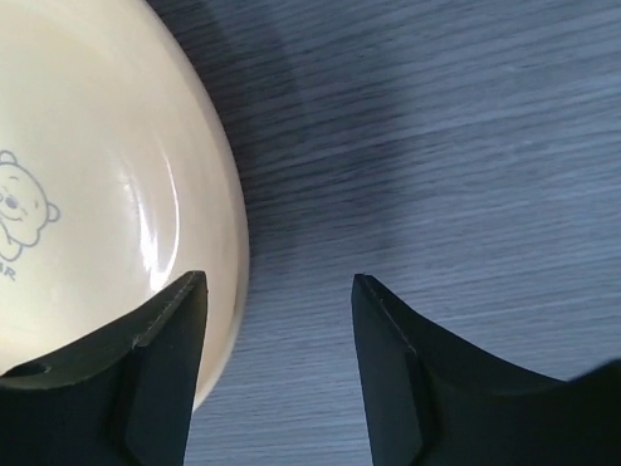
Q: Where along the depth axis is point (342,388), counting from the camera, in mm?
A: It's 185 millimeters away.
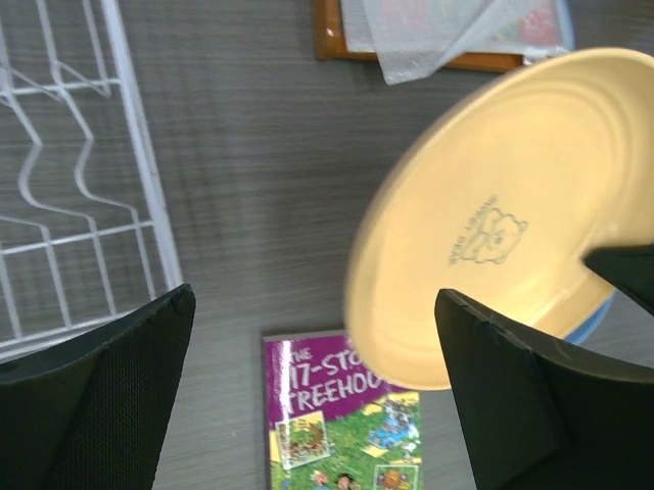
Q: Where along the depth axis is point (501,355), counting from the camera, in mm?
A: It's 96 millimeters away.
